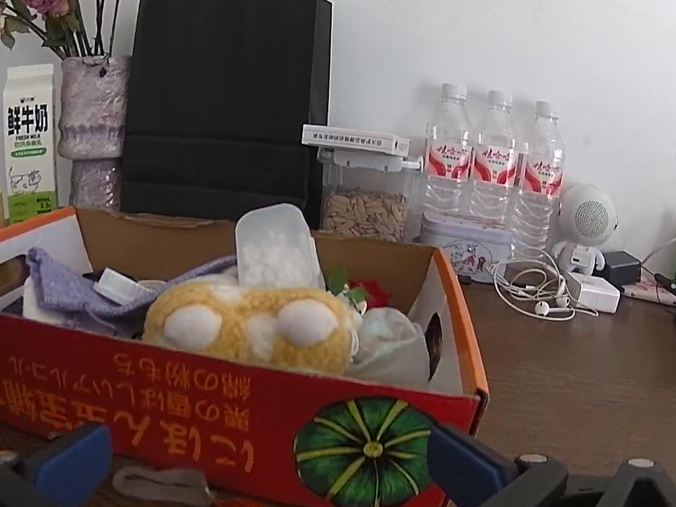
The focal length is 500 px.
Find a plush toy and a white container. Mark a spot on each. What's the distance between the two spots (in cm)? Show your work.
Plush toy: pixel (291, 329), depth ≈ 21.6 cm
White container: pixel (473, 244), depth ≈ 52.4 cm
Difference in the image plane ≈ 23.2 cm
Depth difference = 52.4 − 21.6 = 30.8 cm
Distance = √(difference in the image plane² + depth difference²) = √(23.2² + 30.8²) = 38.6 cm
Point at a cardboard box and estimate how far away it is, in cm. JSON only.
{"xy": [228, 419], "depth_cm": 19.6}
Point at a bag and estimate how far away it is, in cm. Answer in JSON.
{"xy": [231, 69], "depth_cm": 55.5}
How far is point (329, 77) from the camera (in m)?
0.626
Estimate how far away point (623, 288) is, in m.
0.545
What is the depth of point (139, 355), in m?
0.194
